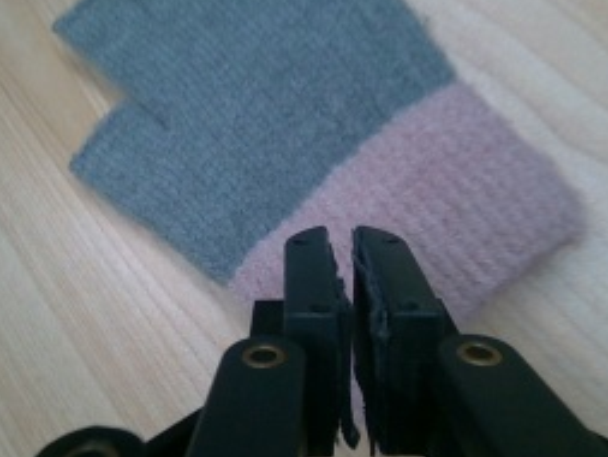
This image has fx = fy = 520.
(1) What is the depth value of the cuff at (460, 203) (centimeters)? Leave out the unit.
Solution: 13.0
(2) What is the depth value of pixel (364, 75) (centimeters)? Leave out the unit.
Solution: 14.7
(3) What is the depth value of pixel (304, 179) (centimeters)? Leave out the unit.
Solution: 14.2
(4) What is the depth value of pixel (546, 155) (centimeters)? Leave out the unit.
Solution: 14.4
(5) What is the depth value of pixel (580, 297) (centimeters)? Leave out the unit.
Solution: 13.5
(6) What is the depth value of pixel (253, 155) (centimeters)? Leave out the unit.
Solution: 14.8
